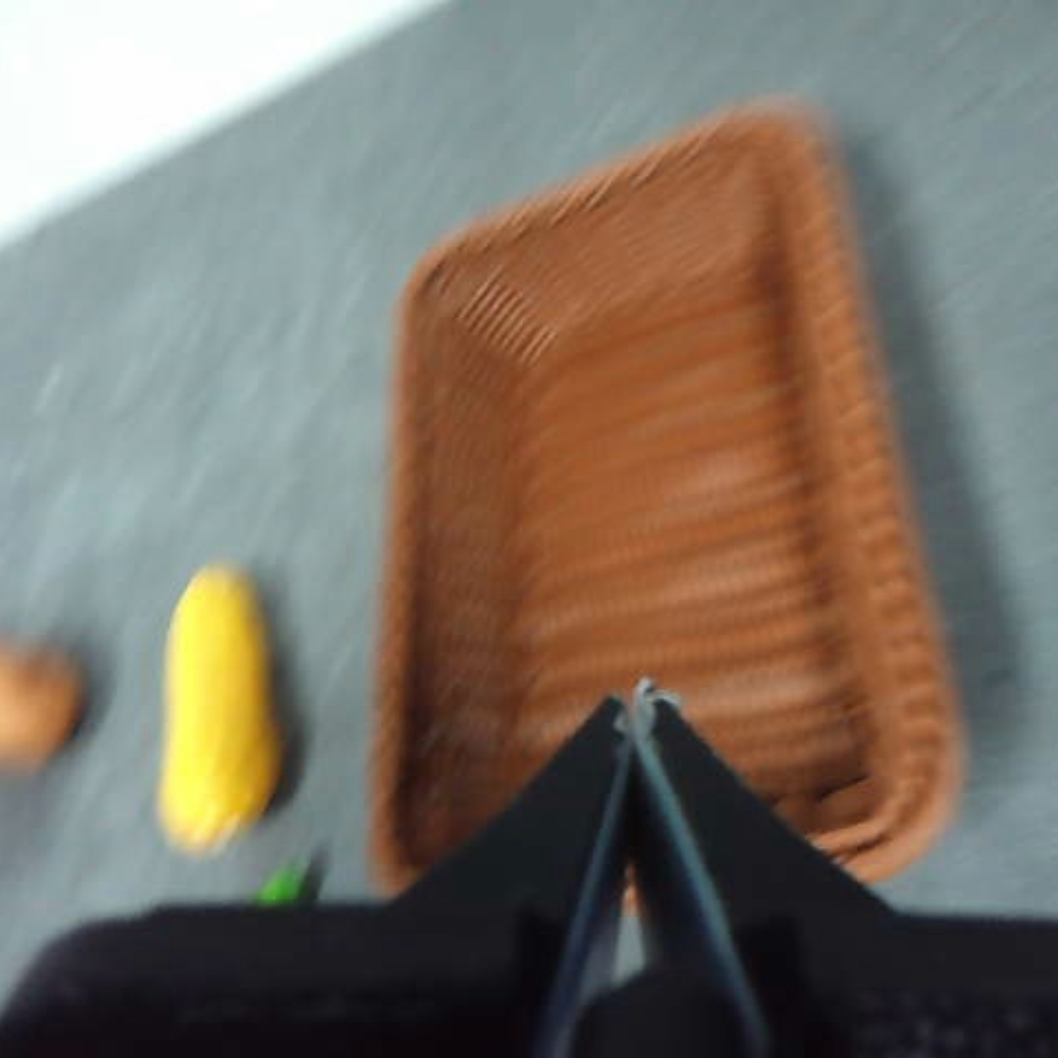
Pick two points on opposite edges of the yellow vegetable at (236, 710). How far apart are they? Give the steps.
True size: about 4.7 cm
Endpoints: (166, 707), (276, 713)
Size in pixels = sqrt((276 - 166)^2 + (713 - 707)^2) = 110 px
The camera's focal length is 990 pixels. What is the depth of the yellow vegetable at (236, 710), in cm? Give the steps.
Depth = focal length * true size / size in pixels = 990 * 4.7 / 110 = 42.3 cm
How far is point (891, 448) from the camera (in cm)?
37.7
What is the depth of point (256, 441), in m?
0.550
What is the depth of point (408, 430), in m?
0.394
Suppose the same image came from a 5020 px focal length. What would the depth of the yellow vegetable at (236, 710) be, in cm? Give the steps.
Depth = focal length * true size / size in pixels = 5020 * 4.7 / 110 = 214.5 cm
